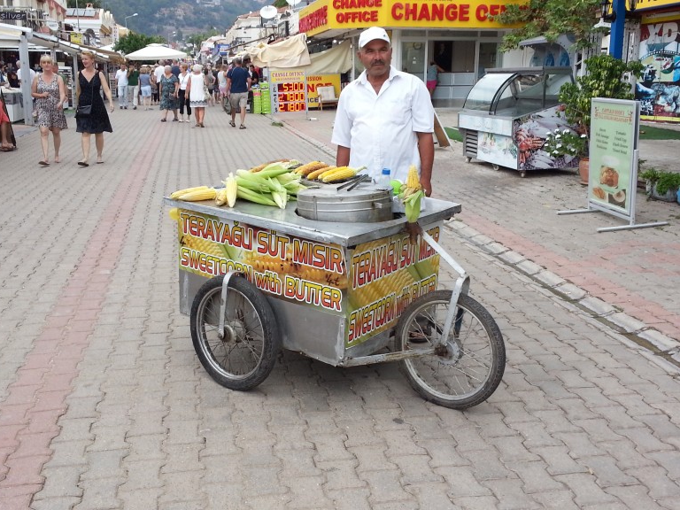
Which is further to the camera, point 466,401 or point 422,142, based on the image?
point 422,142

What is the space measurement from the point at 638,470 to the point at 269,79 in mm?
23195

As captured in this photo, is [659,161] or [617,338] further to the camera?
[659,161]

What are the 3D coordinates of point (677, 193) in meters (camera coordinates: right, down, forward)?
(4.01, -0.73, 9.01)

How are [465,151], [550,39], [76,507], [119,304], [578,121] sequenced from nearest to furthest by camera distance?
[76,507] → [119,304] → [578,121] → [465,151] → [550,39]

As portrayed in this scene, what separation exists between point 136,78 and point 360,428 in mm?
41099

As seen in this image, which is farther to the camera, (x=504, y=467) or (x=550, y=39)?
(x=550, y=39)

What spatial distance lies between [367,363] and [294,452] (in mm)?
622

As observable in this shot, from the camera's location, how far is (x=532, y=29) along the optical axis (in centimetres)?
2175

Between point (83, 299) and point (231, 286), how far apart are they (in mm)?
2301

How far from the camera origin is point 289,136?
1872 centimetres

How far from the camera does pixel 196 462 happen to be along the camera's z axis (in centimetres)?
350

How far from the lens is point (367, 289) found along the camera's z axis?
154 inches

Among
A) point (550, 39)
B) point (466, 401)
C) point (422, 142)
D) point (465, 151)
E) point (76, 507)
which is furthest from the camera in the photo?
point (550, 39)

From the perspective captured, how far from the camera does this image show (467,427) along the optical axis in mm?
3873

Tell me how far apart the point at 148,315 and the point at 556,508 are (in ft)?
11.2

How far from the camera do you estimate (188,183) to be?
1127cm

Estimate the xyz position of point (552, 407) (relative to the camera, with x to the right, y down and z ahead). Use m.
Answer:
(1.15, 0.83, 4.10)

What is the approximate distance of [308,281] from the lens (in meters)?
3.89

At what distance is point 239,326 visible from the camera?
426cm

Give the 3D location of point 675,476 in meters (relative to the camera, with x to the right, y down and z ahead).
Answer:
(1.51, 1.00, 3.41)

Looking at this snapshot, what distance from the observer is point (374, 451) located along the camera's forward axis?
3632 mm

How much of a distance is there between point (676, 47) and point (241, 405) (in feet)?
54.1
